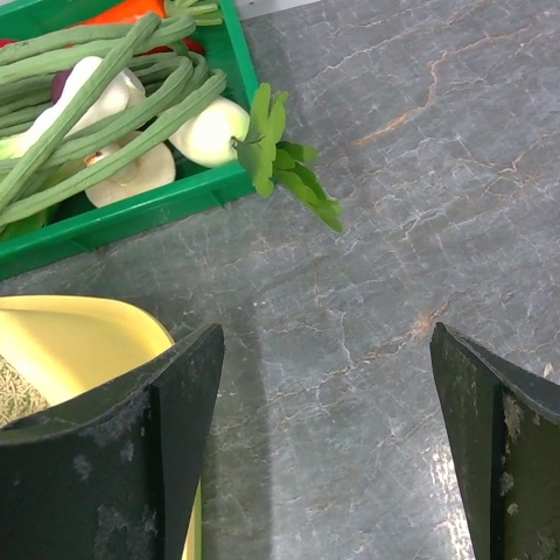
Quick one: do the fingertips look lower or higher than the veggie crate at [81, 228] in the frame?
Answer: lower
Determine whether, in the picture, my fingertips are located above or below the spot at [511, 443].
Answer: above
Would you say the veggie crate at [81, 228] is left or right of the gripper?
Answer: left
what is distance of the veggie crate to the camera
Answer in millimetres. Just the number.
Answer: 346
